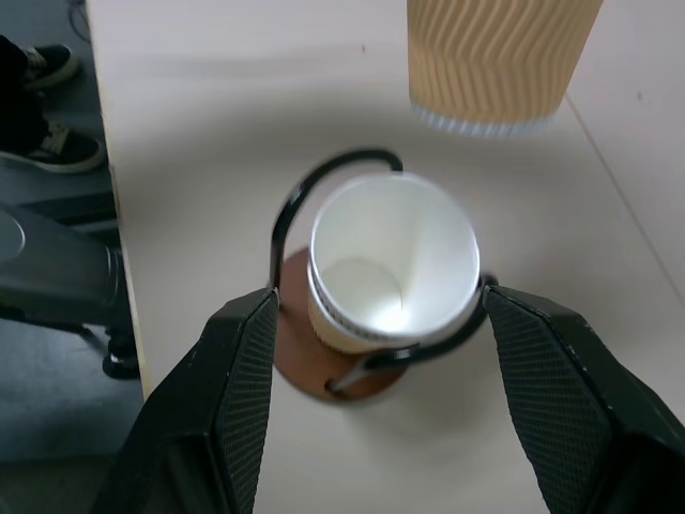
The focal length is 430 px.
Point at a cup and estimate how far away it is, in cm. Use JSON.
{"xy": [393, 270], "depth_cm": 26.5}
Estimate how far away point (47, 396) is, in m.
0.89
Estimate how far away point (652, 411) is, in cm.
6.1
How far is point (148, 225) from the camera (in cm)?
28.2
